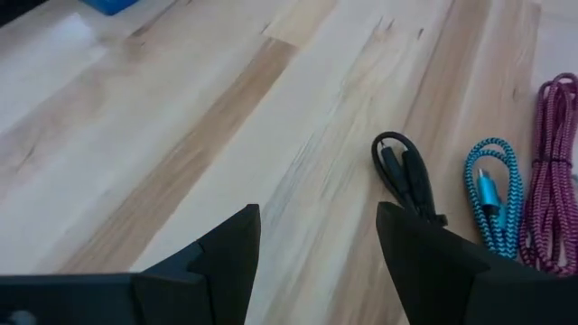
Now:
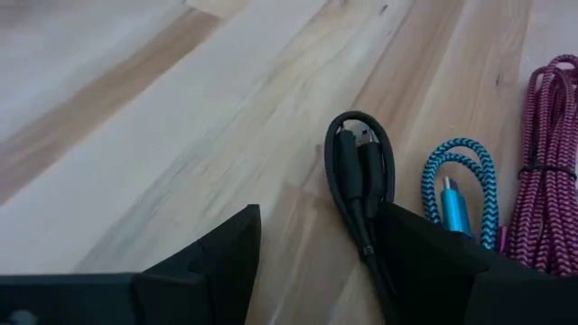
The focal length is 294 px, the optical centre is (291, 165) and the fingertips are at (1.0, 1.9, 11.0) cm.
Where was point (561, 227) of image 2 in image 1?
[561, 201]
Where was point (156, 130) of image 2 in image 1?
[273, 139]
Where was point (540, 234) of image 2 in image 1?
[547, 207]
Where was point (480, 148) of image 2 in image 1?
[505, 144]
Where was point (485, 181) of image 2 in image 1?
[509, 167]
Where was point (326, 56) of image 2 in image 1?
[382, 76]
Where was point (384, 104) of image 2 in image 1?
[431, 112]
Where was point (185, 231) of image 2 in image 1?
[312, 212]
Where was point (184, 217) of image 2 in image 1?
[308, 202]
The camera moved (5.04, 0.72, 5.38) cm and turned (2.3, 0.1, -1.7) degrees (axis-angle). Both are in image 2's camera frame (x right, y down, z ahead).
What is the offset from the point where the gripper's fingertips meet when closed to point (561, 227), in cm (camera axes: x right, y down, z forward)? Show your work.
Match in image 1: (561, 201)
Lens distortion: small
Corrected for the turn = (561, 201) rotated by (-2.3, -0.1, 1.7) degrees = (560, 221)
Parallax in y = 221 - 227 = -6 px, too small to triangulate
Estimated depth ≈ 10.5 cm
Right of the camera ≈ 9.8 cm
Down from the camera ≈ 2.2 cm
Offset = (right, down, depth) - fingertips = (9.8, 2.2, 10.5) - (1.0, 1.9, 11.0) = (8.8, 0.3, -0.5) cm
Would the fingertips close on that exact spot? no
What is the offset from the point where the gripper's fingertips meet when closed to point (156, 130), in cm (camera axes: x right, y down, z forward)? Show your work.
Match in image 1: (273, 139)
Lens distortion: small
Corrected for the turn = (273, 139) rotated by (-2.3, -0.1, 1.7) degrees = (273, 150)
Parallax in x = 273 - 156 = 117 px
Pixels from centre = 273 - 291 = -18 px
Depth = (focal length · move right - pixels from centre · move ahead) / parallax = (294 · 5.04 - (-18) · 5.38) / 117 = (1481.76 - (-96.84)) / 117 = 1578.6 / 117 = 13.5 cm
Right of the camera = (x - centre x) · depth / focal length = (156 - 291) · 13.5 / 294 = -6.2 cm
Down from the camera = (y - centre y) · depth / focal length = (130 - 165) · 13.5 / 294 = -1.6 cm
Offset = (right, down, depth) - fingertips = (-6.2, -1.6, 13.5) - (1.0, 1.9, 11.0) = (-7.2, -3.5, 2.5) cm
Would the fingertips close on that exact spot? no
